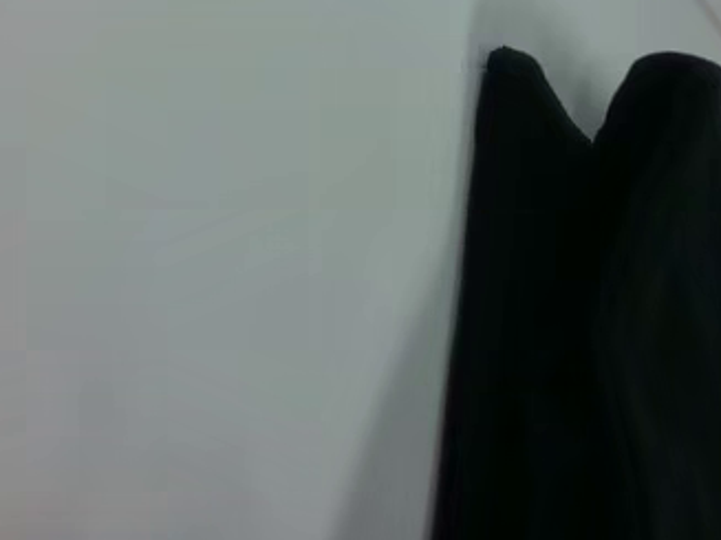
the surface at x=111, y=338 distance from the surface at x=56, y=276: 12mm.
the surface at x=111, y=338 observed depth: 185mm.
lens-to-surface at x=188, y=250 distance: 201mm.
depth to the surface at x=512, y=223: 272mm.
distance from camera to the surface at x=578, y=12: 334mm.
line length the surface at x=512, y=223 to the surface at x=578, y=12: 85mm.
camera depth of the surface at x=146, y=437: 187mm.
